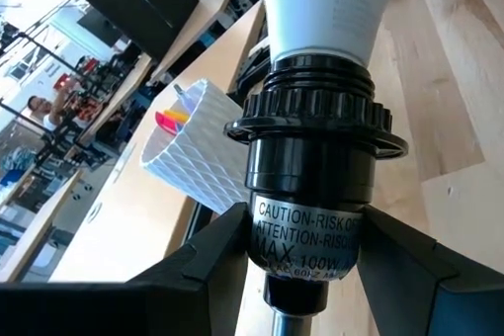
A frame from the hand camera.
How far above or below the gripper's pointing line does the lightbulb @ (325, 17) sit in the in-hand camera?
Up: 62 mm

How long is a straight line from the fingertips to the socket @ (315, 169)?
About 35 mm

